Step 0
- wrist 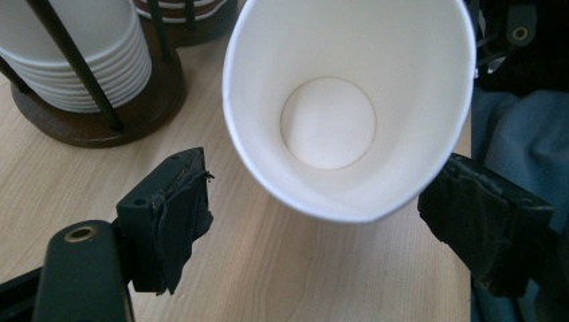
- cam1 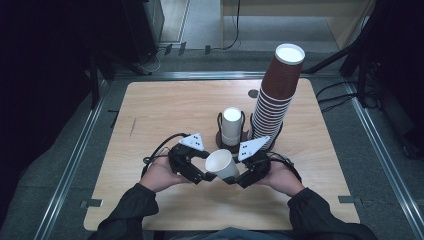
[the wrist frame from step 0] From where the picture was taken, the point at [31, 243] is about 16.5 cm away.
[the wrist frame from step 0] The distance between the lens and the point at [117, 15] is 15.6 cm.
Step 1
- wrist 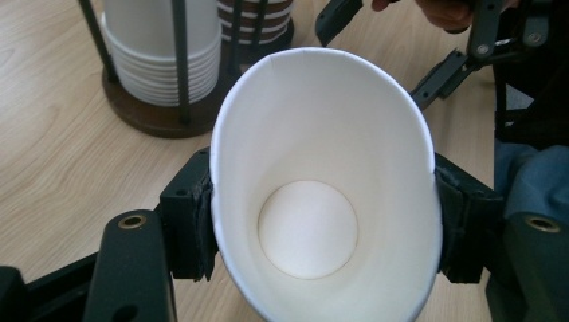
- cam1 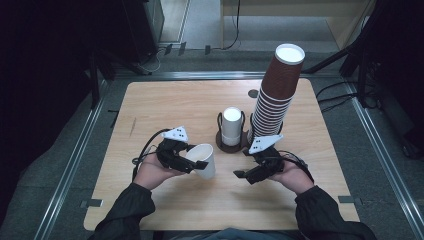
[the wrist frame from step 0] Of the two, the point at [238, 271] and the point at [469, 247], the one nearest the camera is the point at [469, 247].
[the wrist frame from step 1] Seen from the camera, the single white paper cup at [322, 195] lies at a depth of 15.1 cm.
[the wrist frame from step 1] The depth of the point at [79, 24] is 25.2 cm.
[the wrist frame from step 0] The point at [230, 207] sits 19.3 cm from the camera.
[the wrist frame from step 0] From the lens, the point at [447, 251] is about 21.0 cm away.
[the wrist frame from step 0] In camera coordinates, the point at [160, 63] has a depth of 21.5 cm.
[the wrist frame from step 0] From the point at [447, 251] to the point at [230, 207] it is 15.9 cm.
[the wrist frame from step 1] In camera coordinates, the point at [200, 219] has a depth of 7.4 cm.
